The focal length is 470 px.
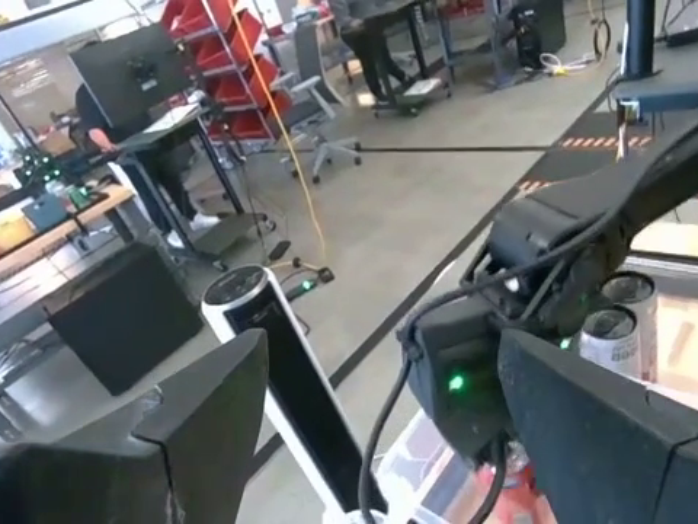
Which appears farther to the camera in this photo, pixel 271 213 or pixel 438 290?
pixel 271 213

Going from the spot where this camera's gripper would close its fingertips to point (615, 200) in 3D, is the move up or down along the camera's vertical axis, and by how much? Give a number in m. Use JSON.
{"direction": "up", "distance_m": 0.060}

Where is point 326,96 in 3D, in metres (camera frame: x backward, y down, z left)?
(-3.893, -1.362, 0.187)

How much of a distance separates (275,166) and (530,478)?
4439 millimetres

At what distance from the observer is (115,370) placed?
2.375m

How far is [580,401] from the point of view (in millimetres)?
76

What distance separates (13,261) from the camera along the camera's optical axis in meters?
2.225

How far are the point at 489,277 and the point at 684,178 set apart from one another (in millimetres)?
140

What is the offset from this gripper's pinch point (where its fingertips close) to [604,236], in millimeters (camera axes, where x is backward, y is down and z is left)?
(-190, -36, -153)

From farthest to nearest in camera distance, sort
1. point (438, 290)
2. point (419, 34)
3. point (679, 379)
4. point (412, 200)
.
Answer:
1. point (419, 34)
2. point (412, 200)
3. point (438, 290)
4. point (679, 379)

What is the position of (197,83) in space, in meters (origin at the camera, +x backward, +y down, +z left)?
(-3.190, -1.212, 1.035)

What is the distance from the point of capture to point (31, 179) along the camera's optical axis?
258.9 cm

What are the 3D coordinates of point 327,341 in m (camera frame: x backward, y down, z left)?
(-2.241, 0.377, 0.101)

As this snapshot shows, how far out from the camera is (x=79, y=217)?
239.1cm

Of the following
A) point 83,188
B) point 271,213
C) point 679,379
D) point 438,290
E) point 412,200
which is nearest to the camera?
point 679,379

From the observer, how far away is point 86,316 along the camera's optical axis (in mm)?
2261

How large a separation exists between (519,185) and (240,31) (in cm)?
248.8

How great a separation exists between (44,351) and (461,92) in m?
4.104

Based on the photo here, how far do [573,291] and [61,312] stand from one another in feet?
7.923

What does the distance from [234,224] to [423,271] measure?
64.54 inches

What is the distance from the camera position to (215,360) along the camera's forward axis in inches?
3.36

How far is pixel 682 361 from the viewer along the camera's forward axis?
592mm

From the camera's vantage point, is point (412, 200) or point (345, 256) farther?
point (412, 200)

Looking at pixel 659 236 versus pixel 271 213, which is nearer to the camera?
pixel 659 236

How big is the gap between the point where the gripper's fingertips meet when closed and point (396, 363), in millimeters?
1912

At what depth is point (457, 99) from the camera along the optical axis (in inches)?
176.13

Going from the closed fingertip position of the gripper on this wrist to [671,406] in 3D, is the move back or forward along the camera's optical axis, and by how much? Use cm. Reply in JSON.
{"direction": "back", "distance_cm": 4.0}
